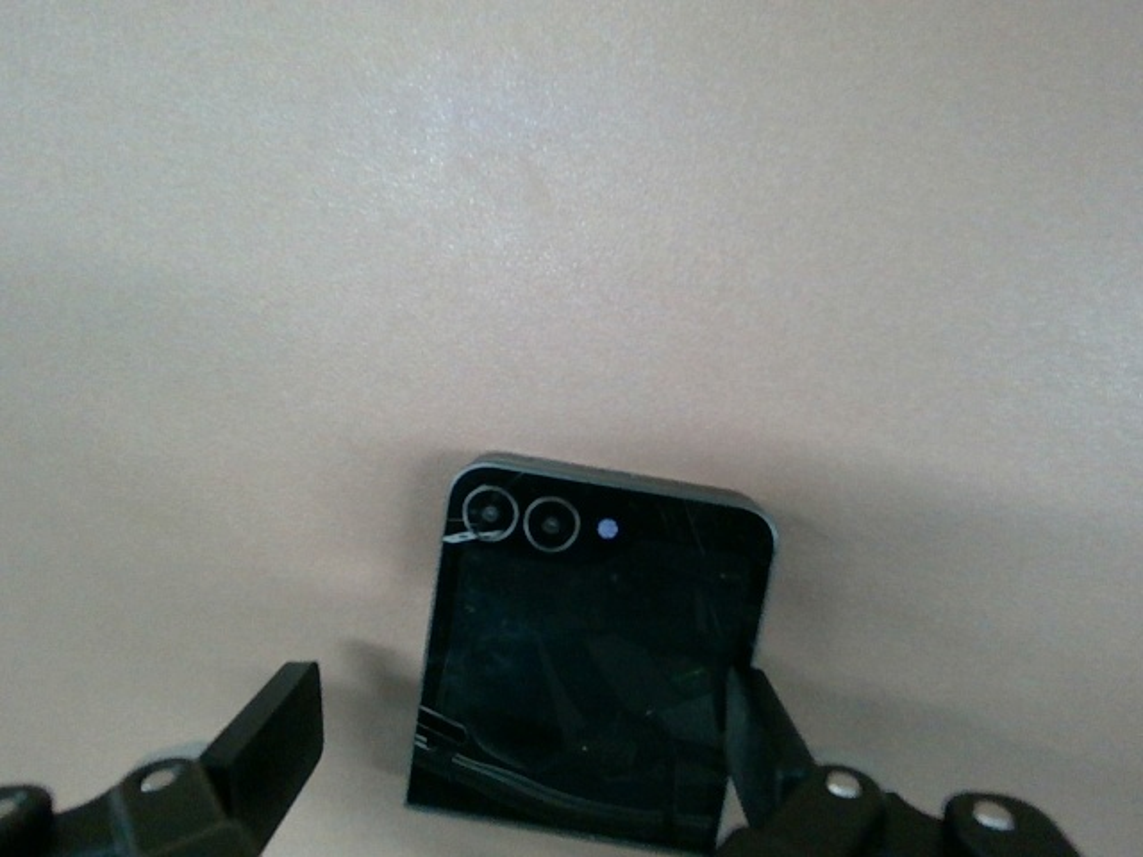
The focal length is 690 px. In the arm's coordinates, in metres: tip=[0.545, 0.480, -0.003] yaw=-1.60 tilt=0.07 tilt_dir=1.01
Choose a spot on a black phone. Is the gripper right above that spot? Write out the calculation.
Black phone: at (590, 670)
Going straight down, the gripper lands at: (530, 682)
Error right in the image: about 0.015 m
Error up in the image: about 0.008 m
Image right, in the arm's axes = (cos(yaw), sin(yaw)) = (cos(-1.60), sin(-1.60)) = (-0.029, -1.000)
Image up, in the arm's axes = (-sin(yaw), cos(yaw)) = (1.000, -0.029)
Move = error right * image right + error up * image up = 0.015 * (-0.029, -1.000) + 0.008 * (1.000, -0.029) = (0.008, -0.015) m
Target = tip + move = (0.545, 0.480) + (0.008, -0.015) = (0.553, 0.465) m
Length of the move = sqrt(0.008^2 + (-0.015)^2) = 0.017 m
Lined up (within 0.02 m)? 0.017 < 0.02, so yes
